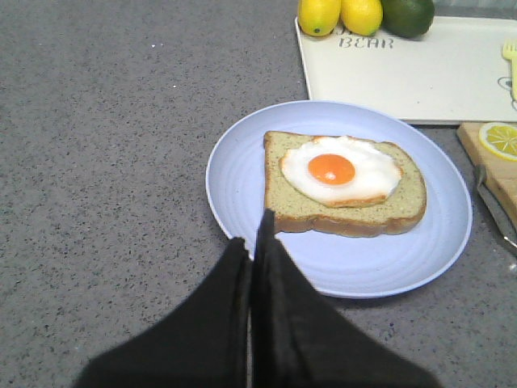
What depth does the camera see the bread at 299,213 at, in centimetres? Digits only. 32.6
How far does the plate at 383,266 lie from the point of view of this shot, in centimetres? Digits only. 31.9
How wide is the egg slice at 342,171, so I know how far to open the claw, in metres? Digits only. 0.106
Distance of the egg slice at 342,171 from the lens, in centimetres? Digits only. 34.4
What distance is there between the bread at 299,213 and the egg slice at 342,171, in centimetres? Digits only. 5.5
